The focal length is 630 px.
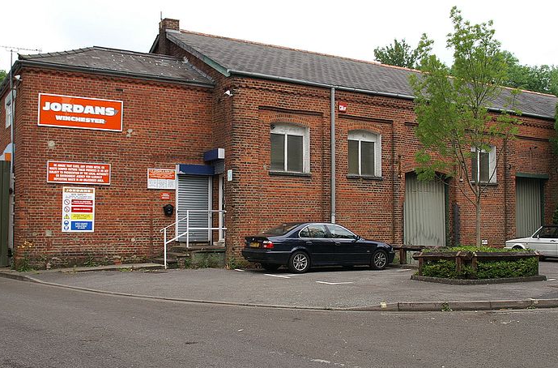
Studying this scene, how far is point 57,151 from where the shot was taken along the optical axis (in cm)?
1799

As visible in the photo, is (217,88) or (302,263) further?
(217,88)

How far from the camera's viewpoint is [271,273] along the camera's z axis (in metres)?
17.2

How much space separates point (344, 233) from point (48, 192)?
28.1 feet

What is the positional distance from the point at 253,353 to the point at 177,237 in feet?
40.3

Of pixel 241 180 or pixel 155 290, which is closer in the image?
pixel 155 290

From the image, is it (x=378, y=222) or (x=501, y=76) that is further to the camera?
(x=378, y=222)

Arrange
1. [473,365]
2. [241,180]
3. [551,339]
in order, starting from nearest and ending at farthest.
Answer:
[473,365] < [551,339] < [241,180]

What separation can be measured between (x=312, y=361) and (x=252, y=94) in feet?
44.3

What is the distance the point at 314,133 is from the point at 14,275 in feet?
33.3

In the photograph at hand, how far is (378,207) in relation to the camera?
22142mm

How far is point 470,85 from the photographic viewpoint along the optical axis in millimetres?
16483

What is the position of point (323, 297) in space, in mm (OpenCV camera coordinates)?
(885, 2246, 12472)

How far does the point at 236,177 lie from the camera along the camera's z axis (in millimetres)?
19181

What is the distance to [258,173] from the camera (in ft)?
64.6

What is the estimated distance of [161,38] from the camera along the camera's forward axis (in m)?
24.8

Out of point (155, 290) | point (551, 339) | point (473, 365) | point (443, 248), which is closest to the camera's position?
point (473, 365)

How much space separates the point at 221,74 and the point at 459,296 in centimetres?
1105

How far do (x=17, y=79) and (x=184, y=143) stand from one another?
17.2 ft

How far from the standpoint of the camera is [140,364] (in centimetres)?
671

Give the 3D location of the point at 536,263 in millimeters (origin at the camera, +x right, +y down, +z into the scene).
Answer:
(6292, 1928, 15336)

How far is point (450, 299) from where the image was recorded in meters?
11.8

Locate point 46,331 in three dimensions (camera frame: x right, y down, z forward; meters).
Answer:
(-3.13, 1.99, 8.45)
